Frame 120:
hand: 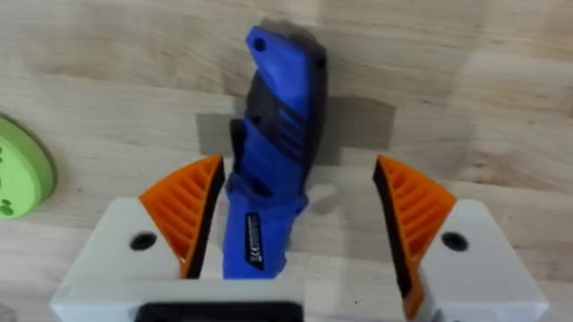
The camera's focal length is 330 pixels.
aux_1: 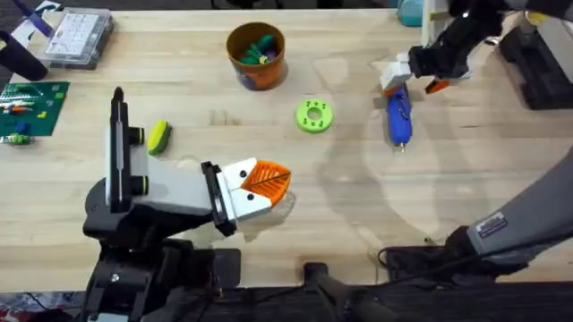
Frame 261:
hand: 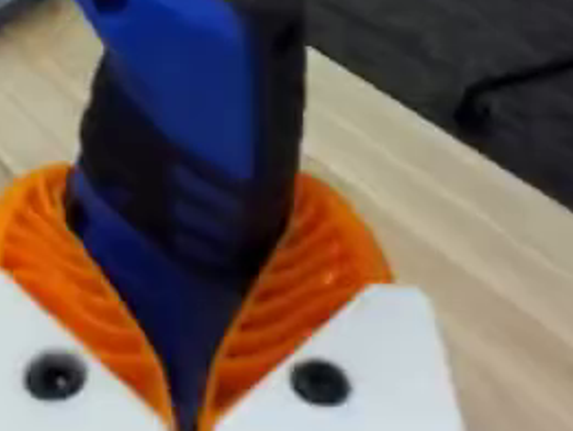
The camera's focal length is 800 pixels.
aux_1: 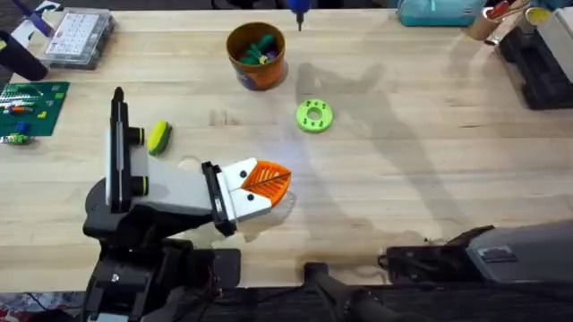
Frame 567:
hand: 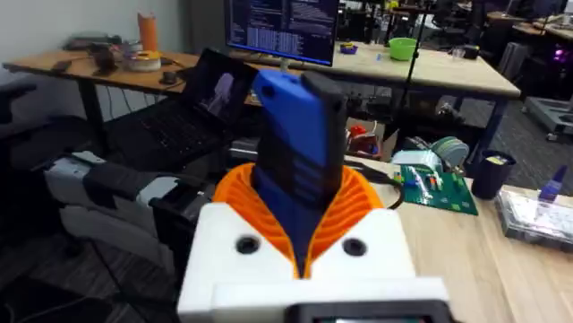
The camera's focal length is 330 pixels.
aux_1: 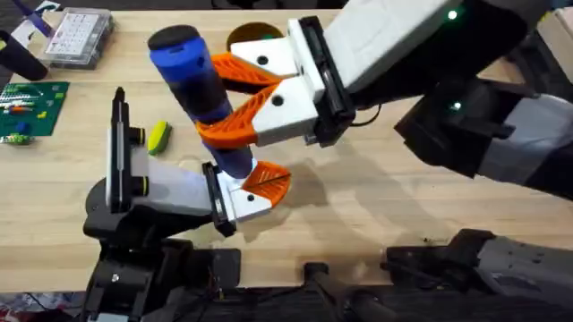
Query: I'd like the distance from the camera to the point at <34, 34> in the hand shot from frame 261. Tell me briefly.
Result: Roughly 0.876m.
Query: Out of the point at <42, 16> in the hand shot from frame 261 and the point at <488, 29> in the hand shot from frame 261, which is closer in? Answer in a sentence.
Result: The point at <42, 16> in the hand shot from frame 261 is nearer.
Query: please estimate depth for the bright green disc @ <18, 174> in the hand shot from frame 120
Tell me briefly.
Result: Somewhere near 0.249m.
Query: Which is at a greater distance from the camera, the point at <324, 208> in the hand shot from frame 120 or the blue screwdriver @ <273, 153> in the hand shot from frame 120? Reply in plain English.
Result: Probably the point at <324, 208> in the hand shot from frame 120.
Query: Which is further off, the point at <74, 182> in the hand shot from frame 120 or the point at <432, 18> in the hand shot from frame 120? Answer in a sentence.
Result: The point at <74, 182> in the hand shot from frame 120 sits farther back.
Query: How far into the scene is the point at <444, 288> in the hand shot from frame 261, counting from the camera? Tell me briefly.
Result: 0.632m.
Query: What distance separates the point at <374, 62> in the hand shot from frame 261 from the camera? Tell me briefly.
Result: Somewhere near 2.014m.
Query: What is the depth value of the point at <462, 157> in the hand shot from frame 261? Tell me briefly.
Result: About 0.706m.
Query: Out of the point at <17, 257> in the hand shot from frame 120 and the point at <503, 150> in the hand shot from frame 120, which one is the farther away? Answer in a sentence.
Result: The point at <17, 257> in the hand shot from frame 120 is deeper.
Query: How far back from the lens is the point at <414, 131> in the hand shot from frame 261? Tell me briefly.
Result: 0.728m or so.
